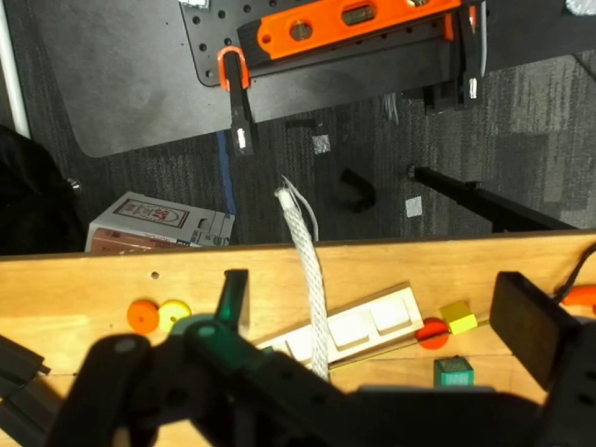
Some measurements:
Operator: what is distance of the spot at (394, 356) to the camera
Robot: Estimated at 533 mm.
Operator: what is distance of the spot at (126, 36) to the camera
Robot: Estimated at 461 mm.
Operator: what is distance of the spot at (173, 118) to the camera
Robot: Estimated at 483 mm.
Operator: what is distance of the spot at (397, 340) to the camera
Robot: Estimated at 524 mm.
